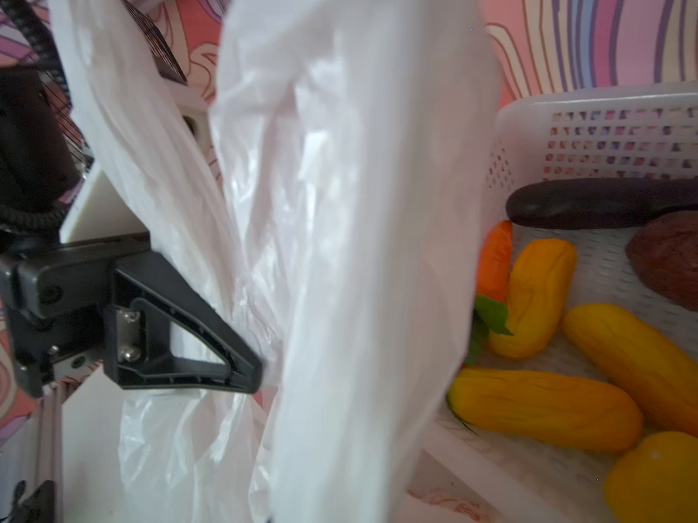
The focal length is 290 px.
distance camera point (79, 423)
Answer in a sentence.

Looking through the camera, point (79, 423) is about 46.6 cm away.

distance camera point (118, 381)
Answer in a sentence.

Looking through the camera, point (118, 381) is about 13.3 cm away.

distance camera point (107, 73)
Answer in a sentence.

Looking through the camera, point (107, 73) is about 7.6 cm away.

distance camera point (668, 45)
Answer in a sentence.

Looking through the camera, point (668, 45) is about 28.0 cm away.

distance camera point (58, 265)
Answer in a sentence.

Looking through the camera, point (58, 265) is about 10.5 cm away.

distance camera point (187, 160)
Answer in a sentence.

Looking through the camera, point (187, 160) is about 8.9 cm away.

